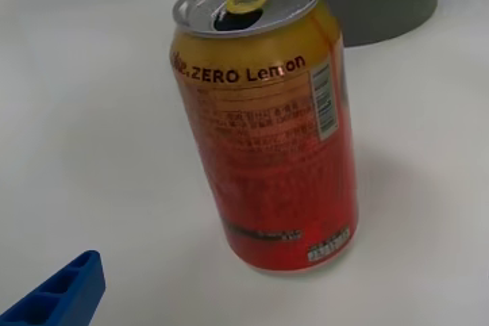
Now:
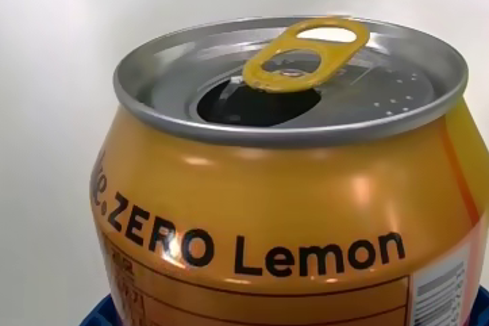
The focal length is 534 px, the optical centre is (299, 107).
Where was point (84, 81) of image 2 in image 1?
[9, 173]
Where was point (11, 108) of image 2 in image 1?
out of view
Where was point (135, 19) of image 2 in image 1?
[84, 101]
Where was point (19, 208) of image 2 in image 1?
out of view
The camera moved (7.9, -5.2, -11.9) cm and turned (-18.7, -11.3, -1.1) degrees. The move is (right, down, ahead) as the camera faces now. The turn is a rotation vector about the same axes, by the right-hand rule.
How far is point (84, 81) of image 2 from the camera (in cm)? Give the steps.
Same point in image 1: (9, 173)
Lens distortion: small
Without the rotation = (9, 173) rotated by (18.7, 11.3, 1.1) degrees = (132, -6)
Disparity in y = -6 - 81 = -87 px
Pixels from centre = -6 - 107 = -113 px
Depth = (focal length * move down - pixels from centre * move ahead) / disparity = (534 * (-5.2) - (-113) * (-11.9)) / (-87) = (-2776.8 - 1344.7) / (-87) = -4121.5 / (-87) = 47.4 cm
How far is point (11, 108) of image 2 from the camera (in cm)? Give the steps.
Same point in image 1: out of view, so can't triangulate
Estimated depth: about 47.3 cm
